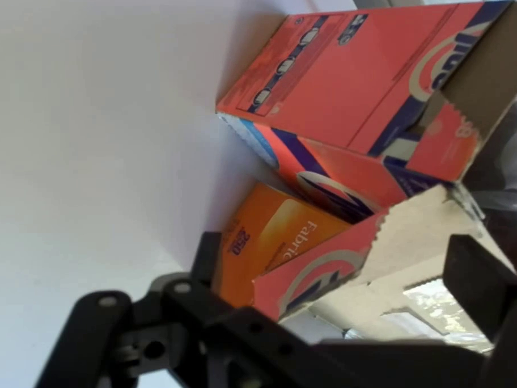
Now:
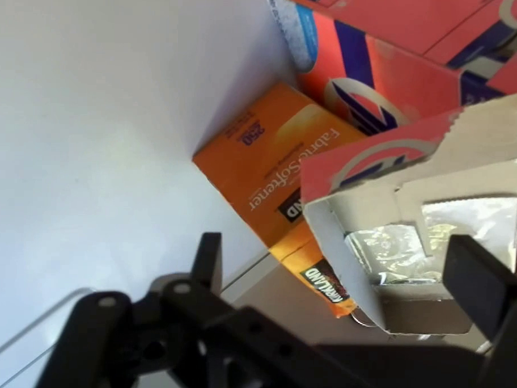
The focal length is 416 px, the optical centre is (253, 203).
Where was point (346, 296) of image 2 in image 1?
hidden
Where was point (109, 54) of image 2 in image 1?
[84, 211]
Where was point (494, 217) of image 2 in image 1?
hidden
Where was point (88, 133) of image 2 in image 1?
[83, 285]
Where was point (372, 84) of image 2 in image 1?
[327, 175]
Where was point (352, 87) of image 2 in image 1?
[315, 178]
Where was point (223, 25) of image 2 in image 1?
[185, 152]
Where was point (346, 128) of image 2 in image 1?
[323, 217]
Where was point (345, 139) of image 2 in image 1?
[322, 230]
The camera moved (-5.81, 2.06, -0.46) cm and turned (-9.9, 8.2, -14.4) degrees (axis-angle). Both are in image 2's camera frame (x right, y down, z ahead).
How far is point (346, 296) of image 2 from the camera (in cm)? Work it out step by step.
Match in image 1: hidden, so can't triangulate
Depth by eye ≈ 36.8 cm
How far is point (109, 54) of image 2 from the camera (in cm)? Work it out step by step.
Match in image 1: (84, 211)
Lens distortion: small
Without the rotation = (84, 211) rotated by (9.9, -8.2, 14.4) degrees = (19, 83)
Shift in x = 19 − 109 = -90 px
Pixels from centre = 19 − 253 = -234 px
Depth = (focal length × move right − pixels from centre × move ahead) ÷ shift = (416 × (-5.81) − (-234) × (-0.46)) ÷ (-90) = (-2416.96 − 107.64) ÷ (-90) = -2524.6 ÷ (-90) = 28.1 cm
